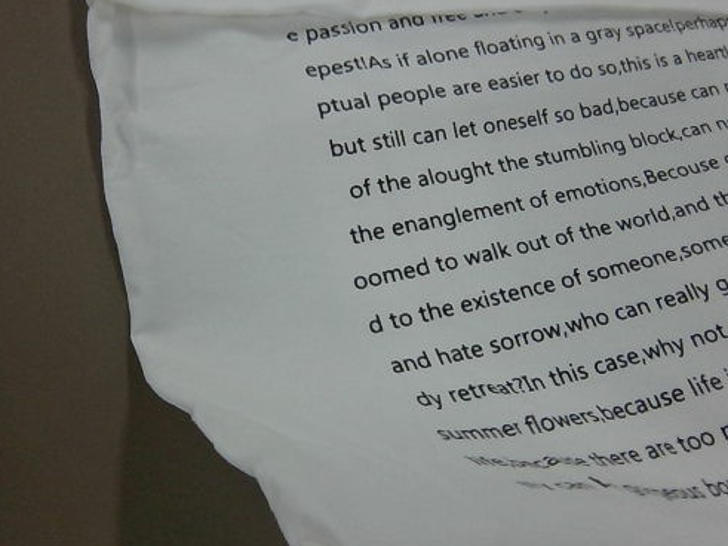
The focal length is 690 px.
Q1. Distance from the spot at pixel 583,46 to the spot at pixel 235,281 (m)? Number only.
A1. 0.212

Q2. What is the distance between the camera and the spot at pixel 49,517 (m)? Number only.
A2. 0.269

Q3. How far is the spot at pixel 466,171 located from the spot at pixel 202,508 (m)? Number only.
A3. 0.187

Q4. Is the spot at pixel 583,46 nearer the camera than the spot at pixel 202,508, or is it the reverse?
A4. spot at pixel 202,508

Q5. How much distance separates the camera from the spot at pixel 466,171 (m)? Number only.
A5. 0.321

Q6. Check: the spot at pixel 235,281 nearer than 0.15 meters to camera?
A6. No

Q7. Depth reading at the spot at pixel 149,45 (m)? Number only.
A7. 0.321

Q8. How far does the camera sit from the spot at pixel 218,134 (m)? Number only.
A8. 0.312

